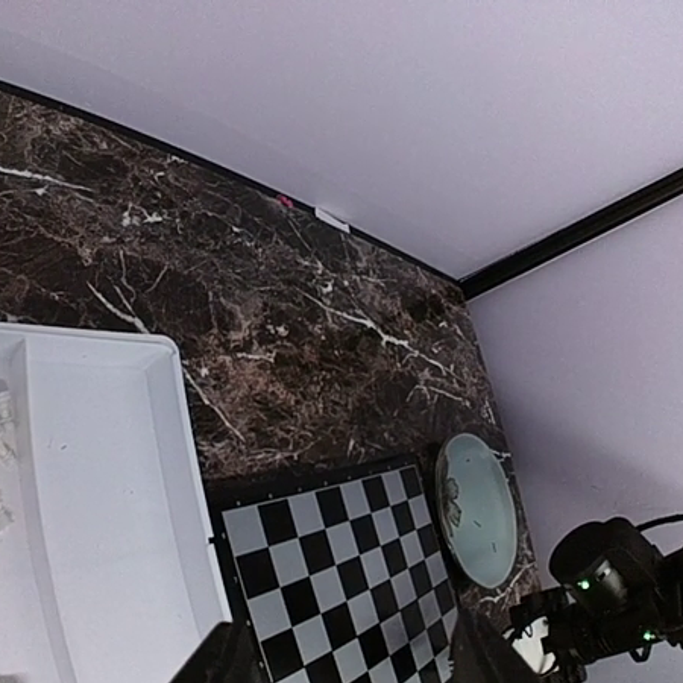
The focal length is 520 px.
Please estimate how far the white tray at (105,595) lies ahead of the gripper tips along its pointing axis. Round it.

Approx. 13 centimetres

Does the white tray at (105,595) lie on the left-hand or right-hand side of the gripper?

Left

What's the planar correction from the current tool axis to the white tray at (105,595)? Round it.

14 centimetres to the left / 15 centimetres down

